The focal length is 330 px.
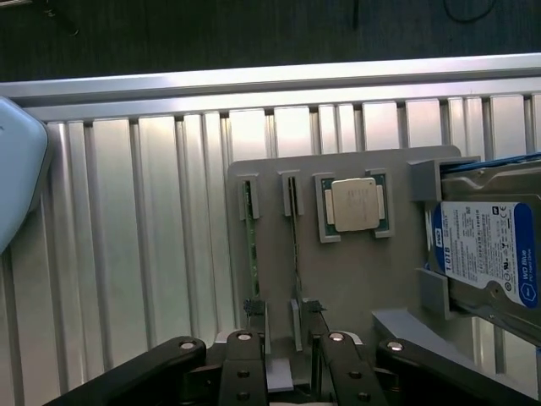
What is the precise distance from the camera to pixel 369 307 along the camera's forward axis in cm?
29.4

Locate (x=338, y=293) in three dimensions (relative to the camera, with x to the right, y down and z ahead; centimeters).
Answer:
(6.0, 7.6, 29.2)

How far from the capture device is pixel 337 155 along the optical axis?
292 millimetres

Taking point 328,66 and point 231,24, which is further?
point 231,24

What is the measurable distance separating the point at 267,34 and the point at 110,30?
1.774 ft

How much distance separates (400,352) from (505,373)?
30.0 cm

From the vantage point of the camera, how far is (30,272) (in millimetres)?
288

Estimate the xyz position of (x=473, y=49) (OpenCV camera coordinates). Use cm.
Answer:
(74.2, -57.3, 119.7)

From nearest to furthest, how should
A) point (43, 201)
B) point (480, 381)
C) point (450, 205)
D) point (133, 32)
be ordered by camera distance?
point (480, 381), point (450, 205), point (43, 201), point (133, 32)

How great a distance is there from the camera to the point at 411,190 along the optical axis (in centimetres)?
29.3

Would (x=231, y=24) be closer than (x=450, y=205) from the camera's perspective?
No

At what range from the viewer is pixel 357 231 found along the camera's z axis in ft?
0.95

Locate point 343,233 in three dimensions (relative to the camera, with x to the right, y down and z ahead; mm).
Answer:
(64, 23, 290)

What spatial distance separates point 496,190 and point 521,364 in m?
0.21

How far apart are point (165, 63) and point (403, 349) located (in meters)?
1.24

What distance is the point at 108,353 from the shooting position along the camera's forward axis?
0.956 ft

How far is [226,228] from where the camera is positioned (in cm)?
29.5

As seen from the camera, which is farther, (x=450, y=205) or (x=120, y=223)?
(x=120, y=223)

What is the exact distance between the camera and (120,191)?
290mm

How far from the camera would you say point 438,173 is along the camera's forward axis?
0.26m

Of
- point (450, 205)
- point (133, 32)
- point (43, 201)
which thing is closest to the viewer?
point (450, 205)

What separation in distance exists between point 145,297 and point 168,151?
0.13 meters

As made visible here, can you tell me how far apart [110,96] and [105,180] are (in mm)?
74
